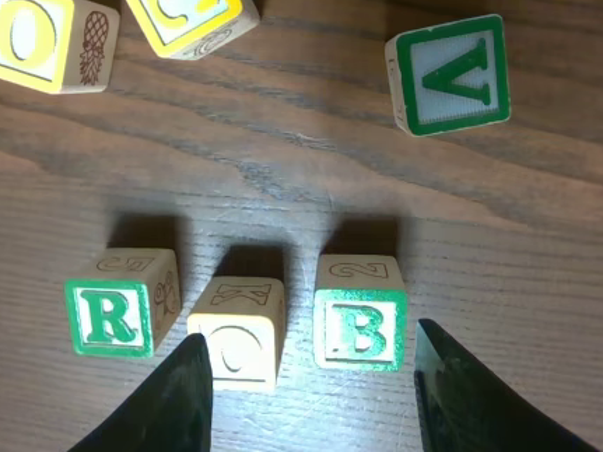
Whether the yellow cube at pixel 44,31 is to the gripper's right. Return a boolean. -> false
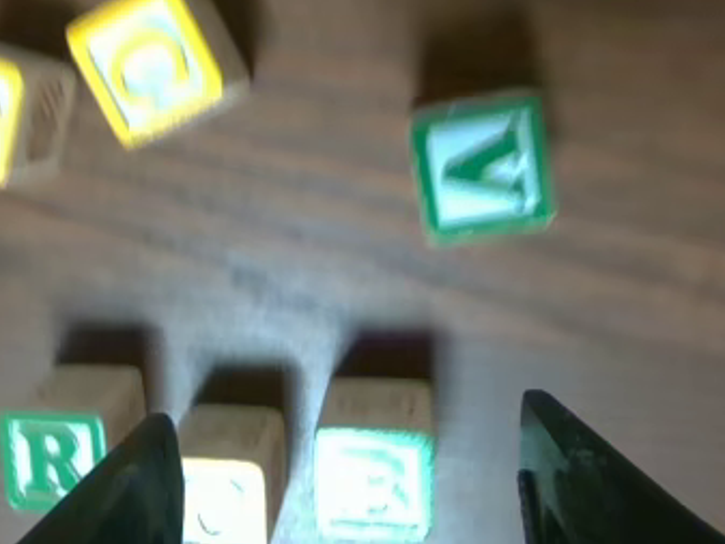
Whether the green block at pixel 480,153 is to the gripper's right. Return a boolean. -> true
